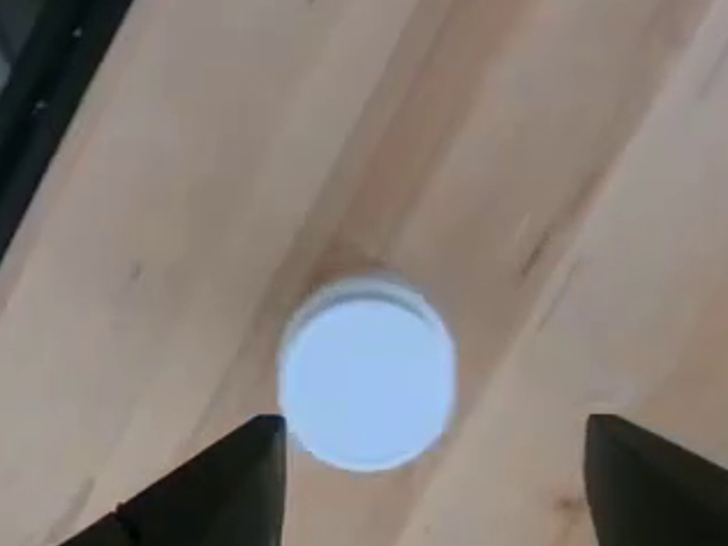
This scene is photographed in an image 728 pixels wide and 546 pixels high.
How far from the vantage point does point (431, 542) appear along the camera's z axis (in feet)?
0.73

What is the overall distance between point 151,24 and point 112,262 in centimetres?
6.7

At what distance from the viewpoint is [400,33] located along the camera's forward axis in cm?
21.3

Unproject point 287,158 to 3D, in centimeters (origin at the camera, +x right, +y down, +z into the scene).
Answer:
(-2.1, -3.2, 21.5)

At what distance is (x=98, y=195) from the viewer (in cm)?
21.6

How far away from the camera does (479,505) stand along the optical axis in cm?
22.2

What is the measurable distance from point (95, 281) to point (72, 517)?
7.1cm

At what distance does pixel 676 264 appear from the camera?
21.7cm

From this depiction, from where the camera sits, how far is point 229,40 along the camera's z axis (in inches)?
8.40

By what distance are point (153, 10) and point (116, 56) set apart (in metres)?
0.02

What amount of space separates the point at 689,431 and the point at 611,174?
0.08 metres

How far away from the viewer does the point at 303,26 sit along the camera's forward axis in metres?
0.21

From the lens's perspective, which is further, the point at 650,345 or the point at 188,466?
the point at 650,345

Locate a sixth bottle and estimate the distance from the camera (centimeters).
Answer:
(368, 378), 14.7 centimeters

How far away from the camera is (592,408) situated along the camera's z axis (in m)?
0.22

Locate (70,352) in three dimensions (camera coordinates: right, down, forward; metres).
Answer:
(-0.085, 0.023, 0.218)

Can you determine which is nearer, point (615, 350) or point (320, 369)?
point (320, 369)
